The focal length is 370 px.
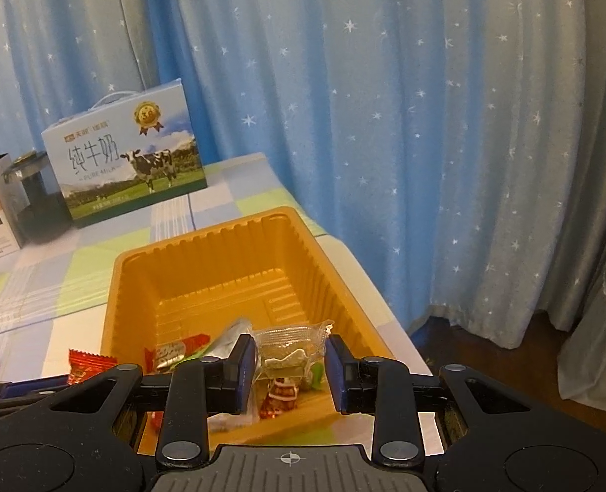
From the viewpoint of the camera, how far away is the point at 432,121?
2.801 ft

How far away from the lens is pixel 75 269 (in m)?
0.504

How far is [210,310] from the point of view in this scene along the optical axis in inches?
15.62

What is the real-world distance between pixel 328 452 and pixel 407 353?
27.7 cm

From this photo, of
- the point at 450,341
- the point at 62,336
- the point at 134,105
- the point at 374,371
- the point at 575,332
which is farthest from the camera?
the point at 450,341

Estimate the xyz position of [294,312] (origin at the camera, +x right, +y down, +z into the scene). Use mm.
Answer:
(-9, 69, 380)

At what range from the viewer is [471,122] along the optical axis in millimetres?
859

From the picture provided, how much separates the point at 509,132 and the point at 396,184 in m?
0.339

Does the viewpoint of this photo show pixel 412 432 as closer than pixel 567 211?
Yes

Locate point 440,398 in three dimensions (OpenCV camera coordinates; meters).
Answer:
(0.034, 0.038, 0.083)

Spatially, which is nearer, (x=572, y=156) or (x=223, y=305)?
(x=223, y=305)

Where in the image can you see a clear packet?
(291, 348)

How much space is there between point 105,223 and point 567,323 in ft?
4.779

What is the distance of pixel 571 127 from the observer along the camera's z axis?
0.702 m

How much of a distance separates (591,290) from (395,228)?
728 mm

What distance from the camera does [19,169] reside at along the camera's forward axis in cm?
53.4

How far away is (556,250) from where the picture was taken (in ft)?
3.485

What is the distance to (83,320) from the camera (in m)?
0.403
